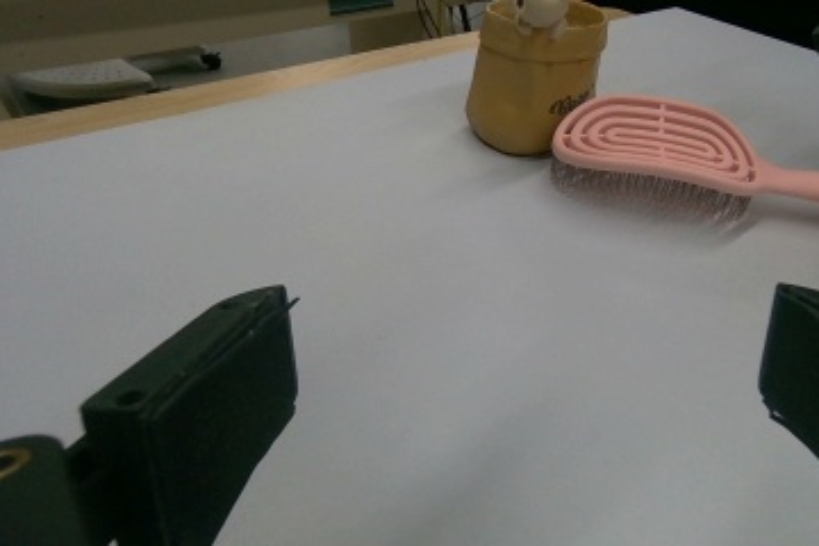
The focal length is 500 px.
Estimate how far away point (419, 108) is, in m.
0.364
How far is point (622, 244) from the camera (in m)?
0.258
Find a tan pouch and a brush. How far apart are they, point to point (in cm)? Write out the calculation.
Tan pouch: pixel (533, 73), depth ≈ 28.3 cm
Brush: pixel (651, 151), depth ≈ 28.0 cm
Gap in the image plane ≈ 8.1 cm
Depth gap = 28.3 - 28.0 = 0.3 cm
Total distance = √(gap in the image plane² + depth gap²) = √(8.1² + 0.3²) = 8.1 cm
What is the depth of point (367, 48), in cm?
201.1
